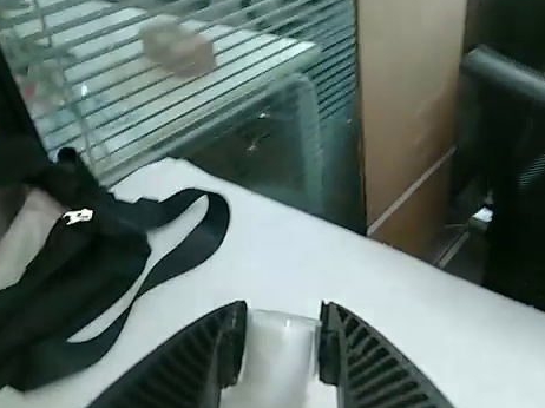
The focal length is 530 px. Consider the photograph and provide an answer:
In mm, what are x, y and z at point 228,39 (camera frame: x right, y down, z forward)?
(-72, -268, 887)

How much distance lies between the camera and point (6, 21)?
2.056ft

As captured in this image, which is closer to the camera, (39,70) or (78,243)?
(78,243)

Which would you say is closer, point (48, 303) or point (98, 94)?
point (48, 303)

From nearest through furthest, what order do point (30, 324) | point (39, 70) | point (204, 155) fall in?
point (30, 324), point (39, 70), point (204, 155)

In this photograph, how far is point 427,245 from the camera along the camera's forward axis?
162.7 cm

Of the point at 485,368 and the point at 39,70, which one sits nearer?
the point at 485,368

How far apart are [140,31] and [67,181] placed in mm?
357

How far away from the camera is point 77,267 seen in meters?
0.490

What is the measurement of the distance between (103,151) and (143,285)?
0.920 feet

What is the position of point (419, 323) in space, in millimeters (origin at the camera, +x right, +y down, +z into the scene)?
(141, 115, 506)

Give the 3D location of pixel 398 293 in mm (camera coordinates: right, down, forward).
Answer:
(127, 90, 537)

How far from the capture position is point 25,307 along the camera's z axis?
0.453 meters

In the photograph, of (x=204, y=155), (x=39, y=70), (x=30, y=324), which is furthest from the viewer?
(x=204, y=155)

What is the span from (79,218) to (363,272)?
287 mm

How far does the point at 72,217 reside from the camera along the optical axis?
0.480m

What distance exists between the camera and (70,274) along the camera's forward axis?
484 millimetres

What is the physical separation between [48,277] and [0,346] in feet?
0.218

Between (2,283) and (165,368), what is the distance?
0.410m

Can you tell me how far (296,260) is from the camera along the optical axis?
58.4 centimetres

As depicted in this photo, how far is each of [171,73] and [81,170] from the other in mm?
356

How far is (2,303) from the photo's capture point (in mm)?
433

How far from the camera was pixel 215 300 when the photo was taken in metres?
0.548
